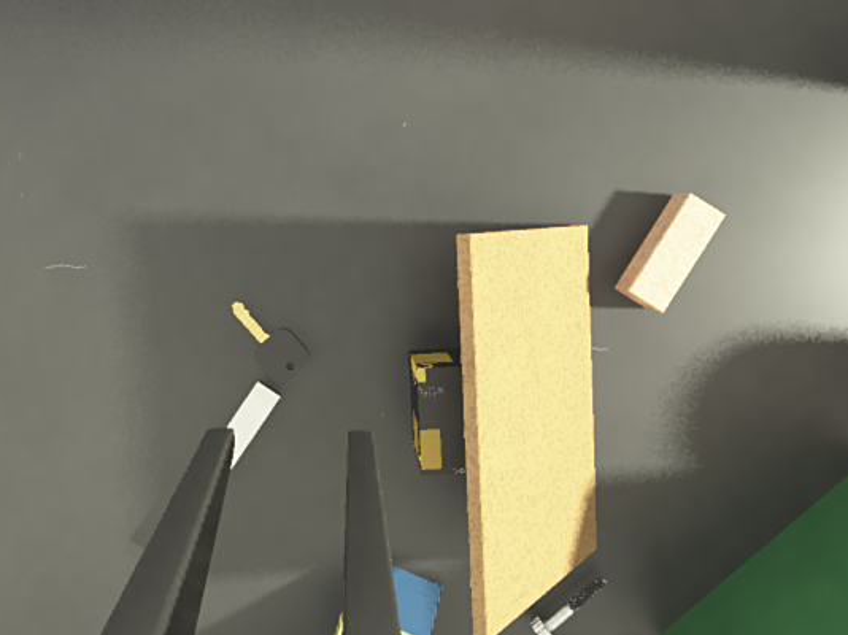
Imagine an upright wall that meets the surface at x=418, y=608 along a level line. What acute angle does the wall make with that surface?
50°
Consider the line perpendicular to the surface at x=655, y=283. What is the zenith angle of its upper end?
0°
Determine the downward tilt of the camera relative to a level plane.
81°
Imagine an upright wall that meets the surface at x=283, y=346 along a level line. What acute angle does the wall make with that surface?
90°
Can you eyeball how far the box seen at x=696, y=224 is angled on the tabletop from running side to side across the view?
58°
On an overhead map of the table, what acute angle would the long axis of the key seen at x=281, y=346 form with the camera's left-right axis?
49°
